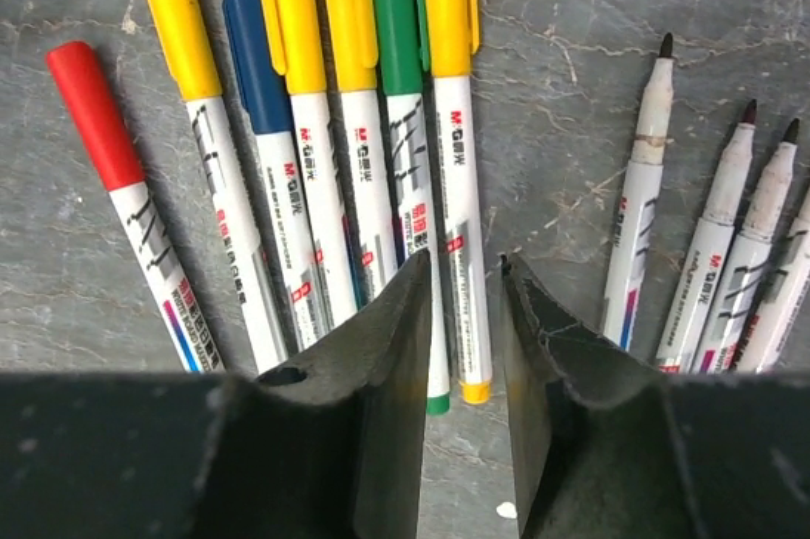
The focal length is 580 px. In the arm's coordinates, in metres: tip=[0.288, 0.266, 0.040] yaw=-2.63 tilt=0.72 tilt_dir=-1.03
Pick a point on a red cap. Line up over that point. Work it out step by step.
Red cap: pixel (74, 65)
Where the gripper would land: (467, 253)
Offset right in the image: about -0.108 m
Offset up in the image: about 0.054 m
Image right, in the arm's axes = (cos(yaw), sin(yaw)) = (cos(-2.63), sin(-2.63)) = (-0.872, -0.490)
Image up, in the arm's axes = (-sin(yaw), cos(yaw)) = (0.490, -0.872)
Move = offset right * image right + offset up * image up = -0.108 * (-0.872, -0.490) + 0.054 * (0.490, -0.872) = (0.121, 0.006) m
New position = tip + move = (0.288, 0.266) + (0.121, 0.006) = (0.409, 0.272) m
Length of the move = sqrt(0.121^2 + 0.006^2) = 0.121 m
Lined up before moving (within 0.02 m)? 0.121 >= 0.02, so no
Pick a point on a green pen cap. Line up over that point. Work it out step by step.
Green pen cap: pixel (399, 9)
Where the gripper would land: (467, 253)
Offset right in the image: about -0.018 m
Offset up in the image: about 0.068 m
Image right, in the arm's axes = (cos(yaw), sin(yaw)) = (cos(-2.63), sin(-2.63)) = (-0.872, -0.490)
Image up, in the arm's axes = (-sin(yaw), cos(yaw)) = (0.490, -0.872)
Move = offset right * image right + offset up * image up = -0.018 * (-0.872, -0.490) + 0.068 * (0.490, -0.872) = (0.049, -0.050) m
New position = tip + move = (0.288, 0.266) + (0.049, -0.050) = (0.337, 0.216) m
Length of the move = sqrt(0.049^2 + (-0.050)^2) = 0.070 m
Lined up before moving (within 0.02 m)? 0.070 >= 0.02, so no
